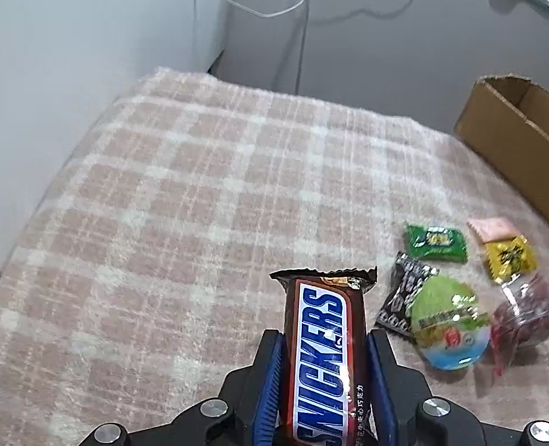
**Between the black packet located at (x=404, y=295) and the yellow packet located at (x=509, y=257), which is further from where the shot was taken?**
The yellow packet

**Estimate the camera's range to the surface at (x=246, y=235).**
196 mm

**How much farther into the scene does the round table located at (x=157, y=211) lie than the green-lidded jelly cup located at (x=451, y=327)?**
44 mm

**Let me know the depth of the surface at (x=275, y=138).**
257 mm

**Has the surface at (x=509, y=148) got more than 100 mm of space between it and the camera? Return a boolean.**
True

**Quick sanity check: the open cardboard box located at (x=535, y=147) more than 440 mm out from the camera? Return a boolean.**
False

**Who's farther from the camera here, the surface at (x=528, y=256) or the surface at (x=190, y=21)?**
The surface at (x=190, y=21)

